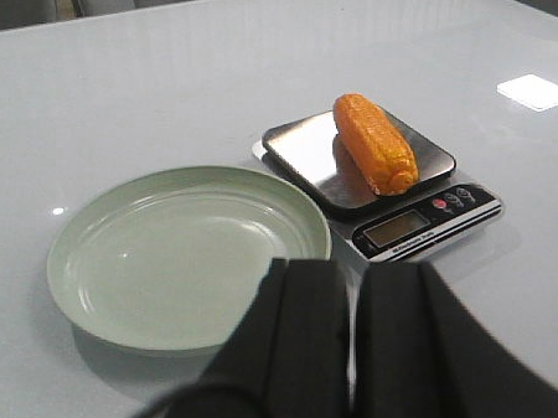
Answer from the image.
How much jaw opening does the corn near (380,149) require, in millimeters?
44 mm

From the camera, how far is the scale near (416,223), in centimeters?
49.0 cm

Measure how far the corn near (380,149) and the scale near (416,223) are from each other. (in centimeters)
6.7 cm

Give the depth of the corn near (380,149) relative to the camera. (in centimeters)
48.4 cm

